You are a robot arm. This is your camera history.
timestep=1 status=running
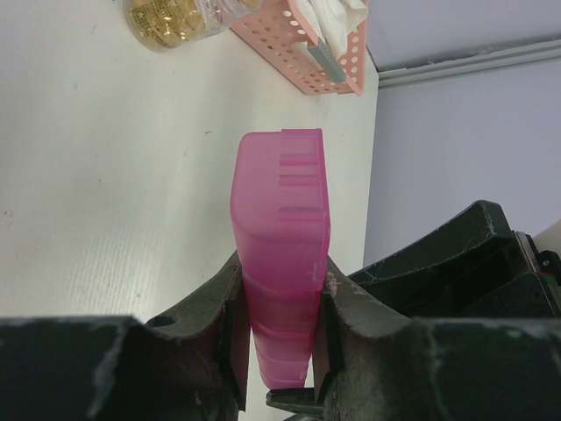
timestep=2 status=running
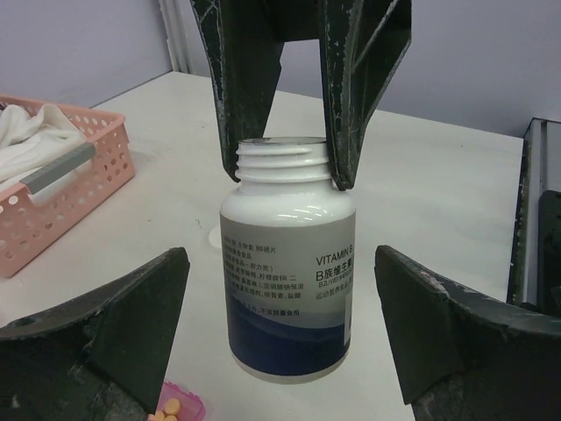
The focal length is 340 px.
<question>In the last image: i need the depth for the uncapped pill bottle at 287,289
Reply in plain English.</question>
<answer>Roughly 10.6cm.</answer>
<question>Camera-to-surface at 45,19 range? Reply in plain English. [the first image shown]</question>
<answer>20.4cm from the camera.</answer>
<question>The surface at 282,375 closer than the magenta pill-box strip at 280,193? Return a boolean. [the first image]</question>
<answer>false</answer>
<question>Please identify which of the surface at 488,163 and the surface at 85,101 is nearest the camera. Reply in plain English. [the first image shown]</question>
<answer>The surface at 85,101 is closer.</answer>
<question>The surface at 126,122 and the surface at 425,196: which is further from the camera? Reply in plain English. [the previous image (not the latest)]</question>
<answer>It would be the surface at 425,196.</answer>
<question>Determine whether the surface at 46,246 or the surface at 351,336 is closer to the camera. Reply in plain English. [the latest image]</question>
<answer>That would be the surface at 351,336.</answer>
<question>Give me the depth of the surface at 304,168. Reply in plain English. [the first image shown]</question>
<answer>9.0cm or so.</answer>
